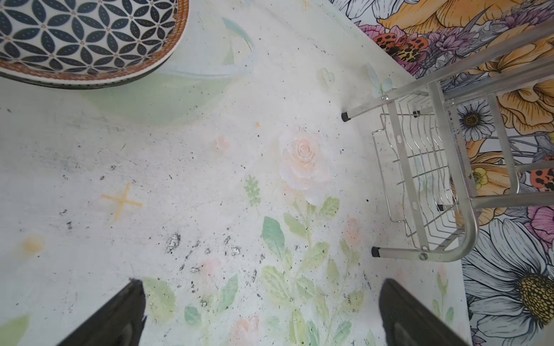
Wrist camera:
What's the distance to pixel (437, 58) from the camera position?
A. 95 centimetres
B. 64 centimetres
B. 64 centimetres
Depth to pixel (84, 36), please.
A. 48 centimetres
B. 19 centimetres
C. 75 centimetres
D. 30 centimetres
B. 19 centimetres
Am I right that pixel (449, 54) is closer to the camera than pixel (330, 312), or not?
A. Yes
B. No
B. No
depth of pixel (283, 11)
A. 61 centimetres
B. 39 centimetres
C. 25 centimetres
B. 39 centimetres
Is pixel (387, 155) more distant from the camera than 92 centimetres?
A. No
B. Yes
A. No
